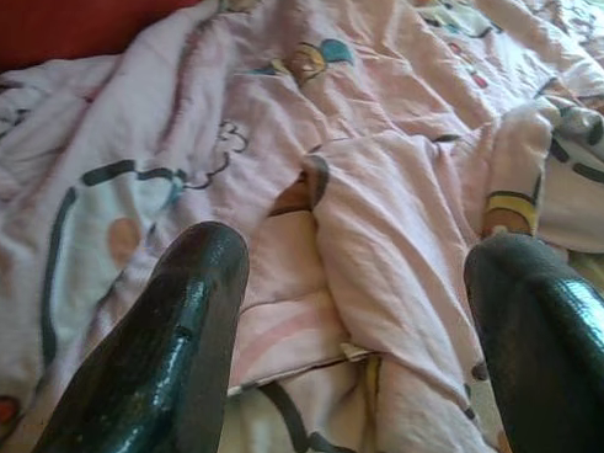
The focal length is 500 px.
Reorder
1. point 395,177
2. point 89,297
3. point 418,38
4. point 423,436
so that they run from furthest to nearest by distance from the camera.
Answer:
1. point 418,38
2. point 395,177
3. point 89,297
4. point 423,436

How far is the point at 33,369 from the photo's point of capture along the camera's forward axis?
29.2 centimetres

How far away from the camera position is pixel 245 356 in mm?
294

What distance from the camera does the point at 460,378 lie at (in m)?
0.311

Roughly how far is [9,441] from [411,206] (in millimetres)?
306

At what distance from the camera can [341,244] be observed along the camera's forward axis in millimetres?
339

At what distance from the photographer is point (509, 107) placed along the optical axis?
2.178 feet

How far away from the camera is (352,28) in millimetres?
704

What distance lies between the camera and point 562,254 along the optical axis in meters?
0.464

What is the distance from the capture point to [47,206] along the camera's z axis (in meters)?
0.319

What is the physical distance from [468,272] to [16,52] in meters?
0.414

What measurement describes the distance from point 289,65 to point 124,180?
306mm

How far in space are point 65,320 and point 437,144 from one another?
1.088ft

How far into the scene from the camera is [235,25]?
2.029 feet

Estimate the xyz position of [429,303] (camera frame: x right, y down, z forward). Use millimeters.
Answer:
(85, 51, 328)

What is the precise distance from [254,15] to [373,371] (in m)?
0.511

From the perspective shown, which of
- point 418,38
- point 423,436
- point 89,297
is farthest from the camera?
point 418,38

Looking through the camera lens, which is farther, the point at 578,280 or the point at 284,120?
the point at 284,120

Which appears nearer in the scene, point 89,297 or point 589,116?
point 89,297

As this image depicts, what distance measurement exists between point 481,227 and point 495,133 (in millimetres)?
89

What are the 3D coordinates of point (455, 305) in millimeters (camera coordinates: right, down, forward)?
(104, 54, 334)

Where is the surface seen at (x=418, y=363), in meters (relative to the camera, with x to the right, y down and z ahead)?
(0.069, 0.082, 0.292)

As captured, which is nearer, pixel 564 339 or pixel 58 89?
pixel 564 339
